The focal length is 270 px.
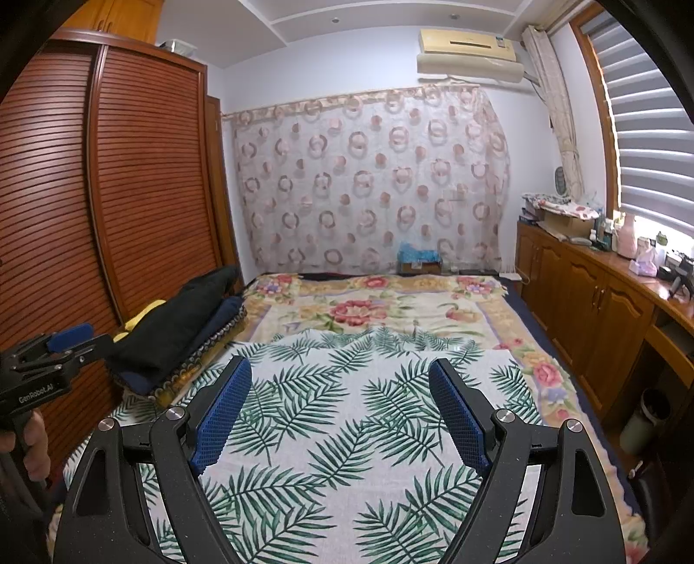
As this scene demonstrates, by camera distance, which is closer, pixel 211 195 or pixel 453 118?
pixel 211 195

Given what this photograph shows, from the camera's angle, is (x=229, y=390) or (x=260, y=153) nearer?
(x=229, y=390)

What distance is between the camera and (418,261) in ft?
6.211

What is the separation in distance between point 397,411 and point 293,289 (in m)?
1.196

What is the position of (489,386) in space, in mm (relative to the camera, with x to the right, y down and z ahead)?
(221, 146, 333)

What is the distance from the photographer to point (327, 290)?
56.46 inches

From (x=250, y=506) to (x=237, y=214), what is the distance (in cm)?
234.3

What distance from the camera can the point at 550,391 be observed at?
0.552 meters

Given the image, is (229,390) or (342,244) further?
(342,244)

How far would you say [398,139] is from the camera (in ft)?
5.774

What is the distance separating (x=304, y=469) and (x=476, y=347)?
76.5 cm

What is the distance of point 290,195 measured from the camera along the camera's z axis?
6.800 ft

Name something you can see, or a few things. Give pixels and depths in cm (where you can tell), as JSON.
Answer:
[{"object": "cardboard box", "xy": [418, 260], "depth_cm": 190.4}, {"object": "bed", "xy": [468, 312], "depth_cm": 105.9}, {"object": "desk", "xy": [615, 277]}]

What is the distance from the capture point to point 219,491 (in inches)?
8.67

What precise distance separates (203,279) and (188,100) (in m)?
1.121

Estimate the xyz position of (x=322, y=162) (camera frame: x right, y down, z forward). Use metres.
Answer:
(-0.139, -0.985, 1.930)

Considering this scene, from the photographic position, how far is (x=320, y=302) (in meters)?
1.329

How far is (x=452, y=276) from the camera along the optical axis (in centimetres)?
140.3
